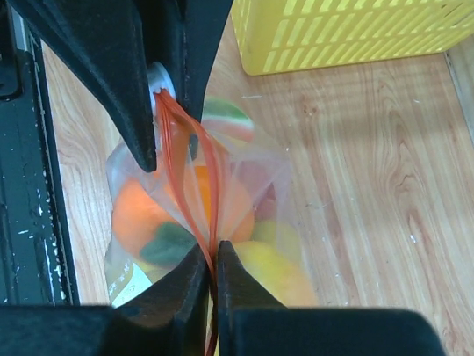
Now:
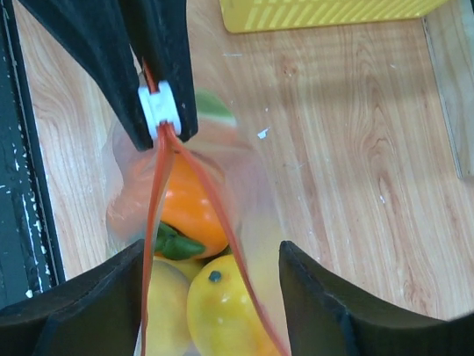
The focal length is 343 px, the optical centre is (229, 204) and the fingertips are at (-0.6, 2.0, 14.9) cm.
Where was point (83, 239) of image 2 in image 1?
[102, 284]
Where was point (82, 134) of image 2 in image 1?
[104, 178]
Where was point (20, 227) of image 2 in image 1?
[41, 272]
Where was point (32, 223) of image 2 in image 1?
[53, 268]
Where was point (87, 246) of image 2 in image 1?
[106, 291]
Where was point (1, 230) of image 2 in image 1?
[22, 275]
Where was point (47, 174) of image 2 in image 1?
[69, 218]
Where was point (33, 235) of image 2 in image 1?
[53, 280]
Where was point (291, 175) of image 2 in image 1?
[315, 215]
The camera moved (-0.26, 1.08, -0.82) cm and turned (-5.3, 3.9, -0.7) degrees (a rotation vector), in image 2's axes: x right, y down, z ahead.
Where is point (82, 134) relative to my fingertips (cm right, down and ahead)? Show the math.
Match in image 1: (104, 178)
Lens distortion: small
With the camera's turn undone = (104, 178) rotated by (5.3, -3.9, 0.7) degrees = (76, 143)
Parallax in y = 143 − 134 = 9 px, too small to triangulate
Depth by eye ≈ 33.8 cm
Right of the camera = (x − centre x) × depth ÷ focal length = (82 − 229) × 33.8 ÷ 343 = -14.5 cm
Down from the camera = (y − centre y) × depth ÷ focal length = (134 − 204) × 33.8 ÷ 343 = -6.9 cm
From the fingertips = (right, down, depth) − fingertips = (-14.5, -6.9, 33.8) − (-0.6, 2.0, 14.9) = (-13.9, -8.9, 18.9) cm
Is that point where the fingertips would close? no
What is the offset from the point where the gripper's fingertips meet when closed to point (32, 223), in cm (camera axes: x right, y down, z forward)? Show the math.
Match in image 1: (53, 268)
Lens distortion: small
With the camera's turn undone = (53, 268) rotated by (5.3, -3.9, 0.7) degrees = (24, 235)
Parallax in y = 235 − 223 = 12 px
Pixels from centre = 235 − 204 = 31 px
Depth = (focal length × move down − pixels from centre × move ahead) ÷ parallax = (343 × 1.08 − 31 × (-0.82)) ÷ 12 = (370.44 − (-25.42)) ÷ 12 = 395.86 ÷ 12 = 33.0 cm
Right of the camera ≈ -19.2 cm
Down from the camera ≈ 1.9 cm
From the fingertips = (right, down, depth) − fingertips = (-19.2, 1.9, 33.0) − (-0.6, 2.0, 14.9) = (-18.6, -0.1, 18.1) cm
Is that point where the fingertips would close? no
